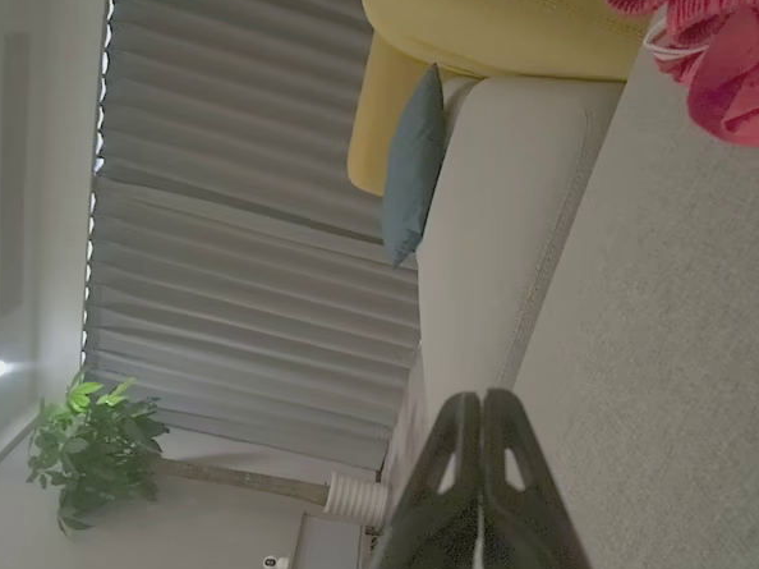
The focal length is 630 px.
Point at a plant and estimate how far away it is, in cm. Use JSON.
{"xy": [96, 453], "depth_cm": 335.5}
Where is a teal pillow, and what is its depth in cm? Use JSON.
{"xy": [419, 133], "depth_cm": 173.3}
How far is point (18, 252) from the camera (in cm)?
357.5
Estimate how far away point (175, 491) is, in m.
3.701
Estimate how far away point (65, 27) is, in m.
3.296
